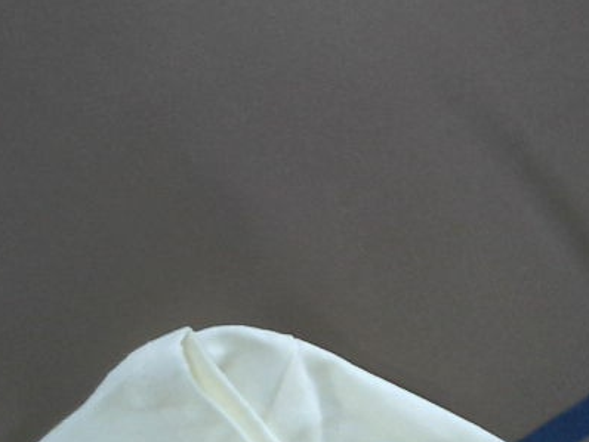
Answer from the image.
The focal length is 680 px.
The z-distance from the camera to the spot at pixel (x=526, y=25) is 8.1 in.
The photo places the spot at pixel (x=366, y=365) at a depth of 8.4 in.
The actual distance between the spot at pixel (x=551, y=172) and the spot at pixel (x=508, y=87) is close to 1.1 in.
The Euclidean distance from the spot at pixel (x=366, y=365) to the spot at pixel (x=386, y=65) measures 3.6 in.
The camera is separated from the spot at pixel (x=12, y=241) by 8.8 in.
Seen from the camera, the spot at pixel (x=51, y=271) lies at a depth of 8.8 in.
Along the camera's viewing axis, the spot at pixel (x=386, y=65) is 8.3 in out.
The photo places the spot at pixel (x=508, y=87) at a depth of 8.1 in.
